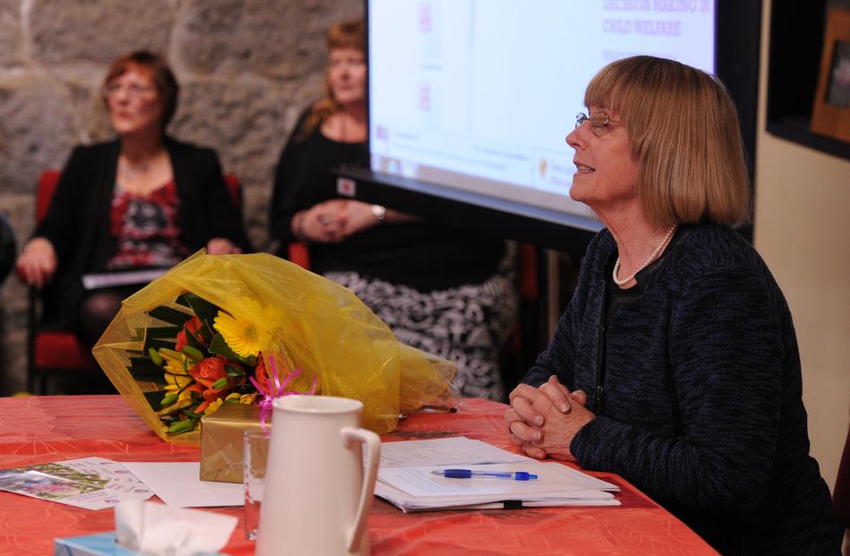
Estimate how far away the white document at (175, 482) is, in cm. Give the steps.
Edge pixels: (121, 463), (243, 503)
Actual span parallel to the image plane ≈ 18.1 cm
Apparent span = √((243 − 121)² + (503 − 463)²) = 128 px
Focal length ≈ 2500 px
Depth = focal length × actual span ÷ apparent span = 2500 × 18.1 ÷ 128 = 353.5 cm
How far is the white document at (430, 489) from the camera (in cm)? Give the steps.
Edge pixels: (376, 495), (618, 487)
Actual span parallel to the image plane ≈ 34.4 cm
Apparent span = √((618 − 376)² + (495 − 487)²) = 242 px
Depth = focal length × actual span ÷ apparent span = 2500 × 34.4 ÷ 242 = 355.4 cm
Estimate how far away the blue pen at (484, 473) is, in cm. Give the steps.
Edge pixels: (432, 472), (538, 476)
Actual span parallel to the image plane ≈ 15.1 cm
Apparent span = √((538 − 432)² + (476 − 472)²) = 106 px
Depth = focal length × actual span ÷ apparent span = 2500 × 15.1 ÷ 106 = 356.1 cm
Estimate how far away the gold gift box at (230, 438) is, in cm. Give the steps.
Edge pixels: (235, 404), (235, 483)
Actual span parallel to the image plane ≈ 11.1 cm
Apparent span = 483 − 404 = 79 px
Depth = focal length × actual span ÷ apparent span = 2500 × 11.1 ÷ 79 = 351.3 cm
